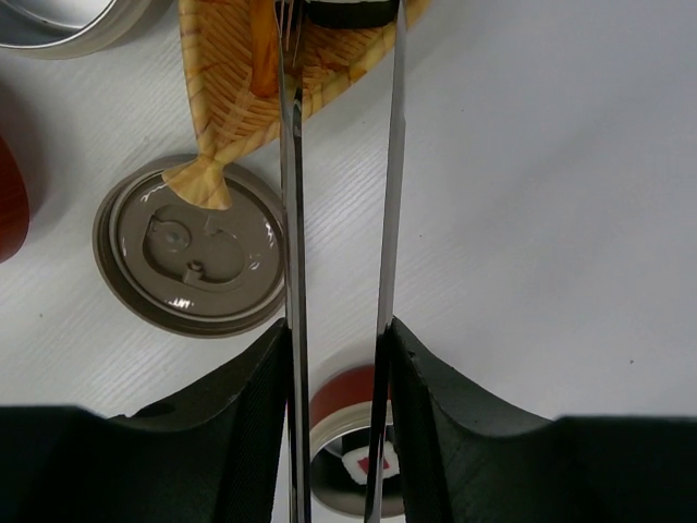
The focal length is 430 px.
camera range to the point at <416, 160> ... 24.3 centimeters
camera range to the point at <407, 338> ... 12.5 centimeters
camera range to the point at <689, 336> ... 32.1 centimeters
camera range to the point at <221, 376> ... 9.3 centimeters
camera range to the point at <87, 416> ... 3.4 centimeters
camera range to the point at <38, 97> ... 21.6 centimeters
